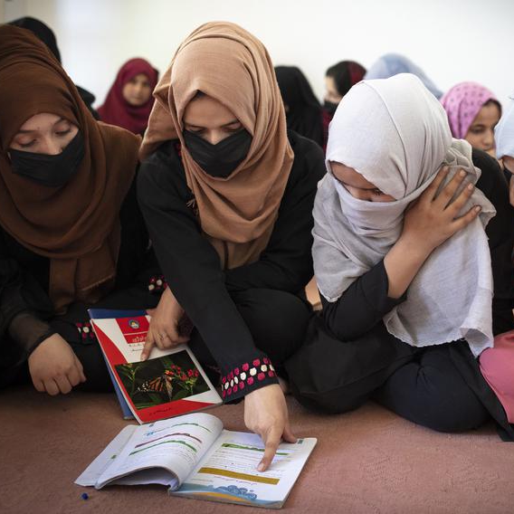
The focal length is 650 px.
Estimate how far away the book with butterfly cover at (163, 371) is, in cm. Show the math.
Edges: (131, 310), (171, 418)
Physical size ~ 27.0 cm
Size in pixels = sqrt((171 - 131)**2 + (418 - 310)**2) = 115 px
Distance = focal length * physical size / size in pixels = 650 * 27.0 / 115 = 152.6 cm
